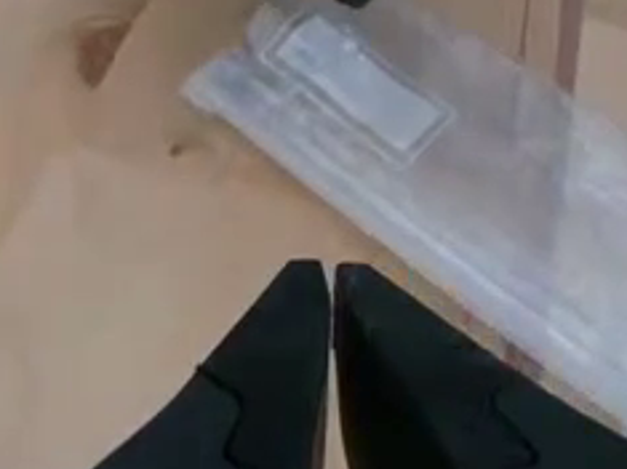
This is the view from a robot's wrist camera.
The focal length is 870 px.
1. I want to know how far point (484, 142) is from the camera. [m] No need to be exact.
0.25
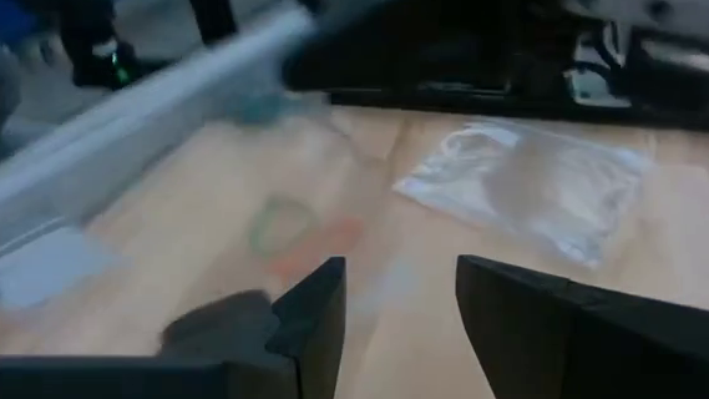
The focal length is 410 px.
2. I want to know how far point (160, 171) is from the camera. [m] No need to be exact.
0.41
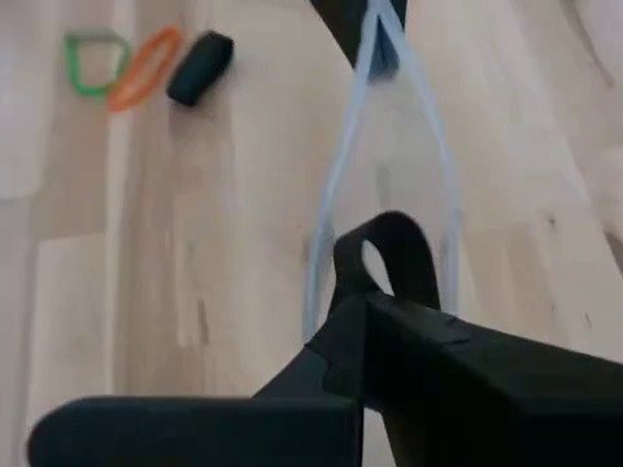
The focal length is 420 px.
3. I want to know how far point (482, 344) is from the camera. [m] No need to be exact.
0.06
